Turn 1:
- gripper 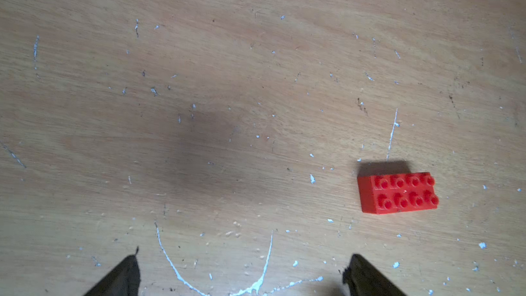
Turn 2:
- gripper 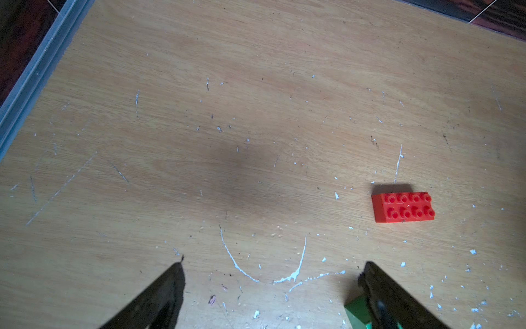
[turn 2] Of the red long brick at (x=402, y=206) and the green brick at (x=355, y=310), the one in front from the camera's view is the green brick.
